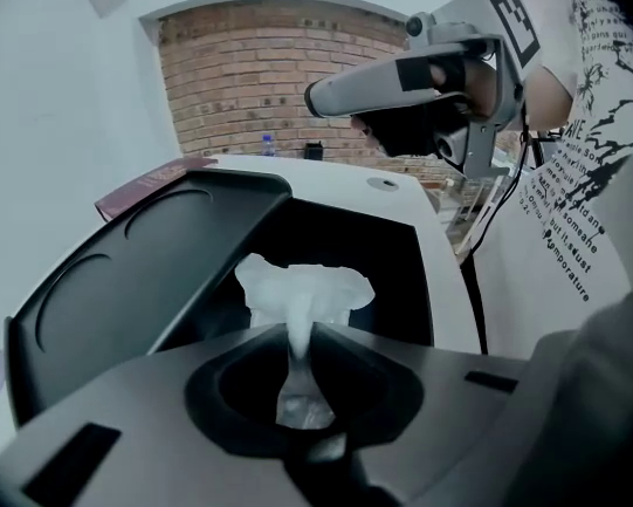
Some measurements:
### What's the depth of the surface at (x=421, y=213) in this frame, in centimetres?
Around 29.5 centimetres.

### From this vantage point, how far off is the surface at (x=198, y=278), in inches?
It's about 3.5 inches away.

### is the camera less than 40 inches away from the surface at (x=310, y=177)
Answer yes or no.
Yes.

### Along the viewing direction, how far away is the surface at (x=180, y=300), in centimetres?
7.8 centimetres from the camera.

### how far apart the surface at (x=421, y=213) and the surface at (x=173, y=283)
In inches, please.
About 14.0 inches.

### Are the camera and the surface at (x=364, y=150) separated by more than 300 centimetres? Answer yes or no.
No.

